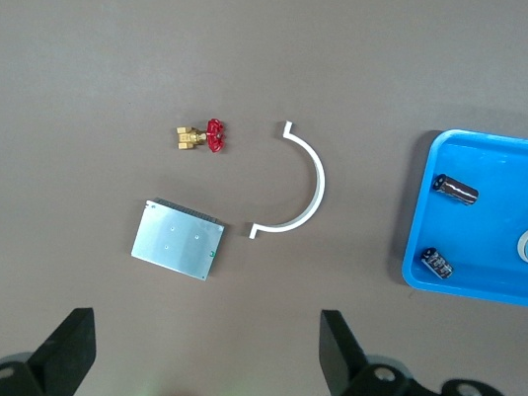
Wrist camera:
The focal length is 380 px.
[request] Project the fingertip-to-red handwheel vector onto the approach axis: how long is it? No need to be exact.
[reply] Only counting the approach direction, the red handwheel is forward of the fingertip plane by 0.43 m.
[request] Gripper pointing at the red handwheel with under 0.04 m of offset from its axis? Write 1 for yes and 0 for no.
[reply] 0
